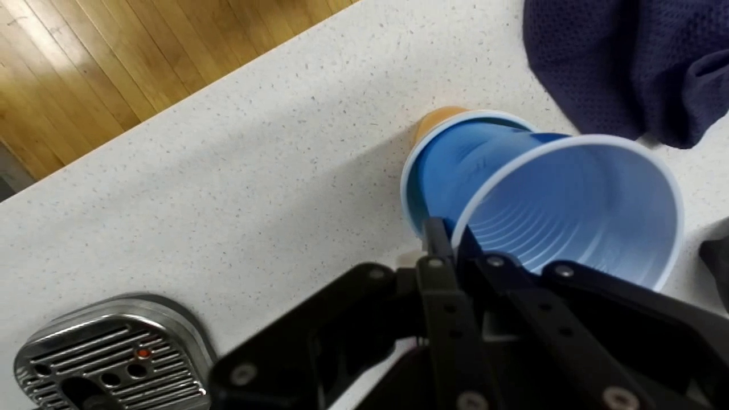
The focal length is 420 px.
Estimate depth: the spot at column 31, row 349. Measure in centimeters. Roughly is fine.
Close to 40 centimeters.
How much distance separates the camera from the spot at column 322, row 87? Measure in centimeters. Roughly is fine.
Maybe 34 centimeters.
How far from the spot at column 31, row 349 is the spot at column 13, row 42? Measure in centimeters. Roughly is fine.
approx 106 centimeters
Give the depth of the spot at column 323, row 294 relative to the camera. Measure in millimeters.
Roughly 113 millimeters from the viewpoint.
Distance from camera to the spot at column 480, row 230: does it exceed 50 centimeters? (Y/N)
N
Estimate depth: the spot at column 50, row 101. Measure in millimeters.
The camera is 1154 millimeters from the spot at column 50, row 101.
